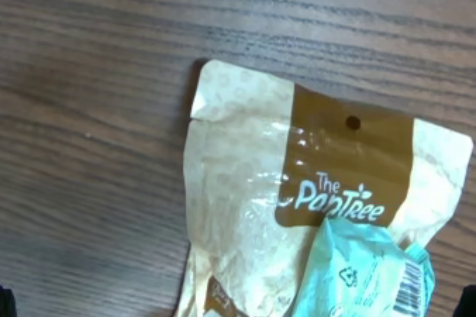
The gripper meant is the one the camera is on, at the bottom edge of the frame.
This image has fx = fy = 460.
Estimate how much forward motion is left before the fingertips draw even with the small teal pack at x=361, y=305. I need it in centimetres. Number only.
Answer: 7.8
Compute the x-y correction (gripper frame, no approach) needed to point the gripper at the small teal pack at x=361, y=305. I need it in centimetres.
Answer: right: 5.8 and down: 7.9
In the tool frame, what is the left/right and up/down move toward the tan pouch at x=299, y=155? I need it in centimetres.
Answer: right: 3.1 and down: 2.1
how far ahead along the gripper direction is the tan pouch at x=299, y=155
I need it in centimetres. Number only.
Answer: 10.7
